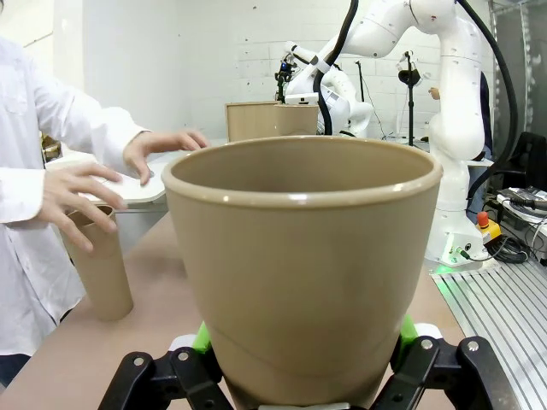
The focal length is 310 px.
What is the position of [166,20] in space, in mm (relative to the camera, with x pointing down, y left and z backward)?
(-1891, 1074, -2571)

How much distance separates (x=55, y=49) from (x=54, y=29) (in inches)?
5.76

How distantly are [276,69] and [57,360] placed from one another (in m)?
3.48

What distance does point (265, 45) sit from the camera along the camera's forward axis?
3.16 metres

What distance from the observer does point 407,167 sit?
95mm

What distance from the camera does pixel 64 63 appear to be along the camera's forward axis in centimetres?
152.4

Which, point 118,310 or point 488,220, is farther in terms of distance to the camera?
point 488,220

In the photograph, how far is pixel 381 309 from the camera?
0.235ft

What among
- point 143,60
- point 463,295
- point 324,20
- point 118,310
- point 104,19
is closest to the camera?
point 118,310

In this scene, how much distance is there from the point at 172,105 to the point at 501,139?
394.8cm

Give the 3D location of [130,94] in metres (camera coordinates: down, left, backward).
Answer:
(-0.903, 1.119, -2.131)

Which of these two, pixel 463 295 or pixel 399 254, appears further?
pixel 463 295

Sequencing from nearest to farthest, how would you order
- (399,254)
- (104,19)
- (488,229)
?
(399,254), (488,229), (104,19)

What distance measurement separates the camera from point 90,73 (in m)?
1.62

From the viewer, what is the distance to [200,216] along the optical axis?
2.49 inches

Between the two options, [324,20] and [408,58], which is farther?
[324,20]

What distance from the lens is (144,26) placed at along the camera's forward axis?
2.19m

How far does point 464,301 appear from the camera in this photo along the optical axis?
0.60 m

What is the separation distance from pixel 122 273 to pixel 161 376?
37.9 cm

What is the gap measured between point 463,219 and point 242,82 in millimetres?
3122

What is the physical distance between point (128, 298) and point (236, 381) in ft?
1.34

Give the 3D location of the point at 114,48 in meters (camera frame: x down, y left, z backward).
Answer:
(-1.169, 1.153, -1.821)

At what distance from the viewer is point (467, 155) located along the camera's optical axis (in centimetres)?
62.6
